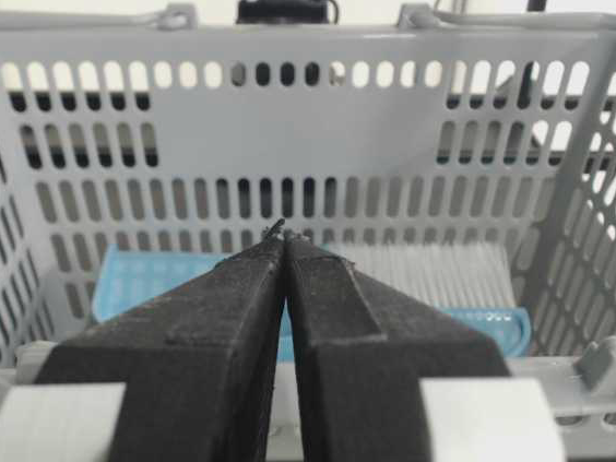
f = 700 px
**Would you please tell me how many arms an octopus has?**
Eight arms

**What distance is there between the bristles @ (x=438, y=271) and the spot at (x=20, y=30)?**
Approximately 310 millimeters.

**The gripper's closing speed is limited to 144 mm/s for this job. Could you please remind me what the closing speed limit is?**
144 mm/s

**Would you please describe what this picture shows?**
Dark gripper fingers reach toward a grey plastic basket with slotted walls, which holds a blue item with pale bristles.

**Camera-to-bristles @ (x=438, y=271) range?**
Approximately 488 millimeters.

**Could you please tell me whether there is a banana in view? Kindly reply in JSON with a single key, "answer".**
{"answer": "no"}

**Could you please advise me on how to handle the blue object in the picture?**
Grip it gently by its solid blue part and avoid bending the bristles.

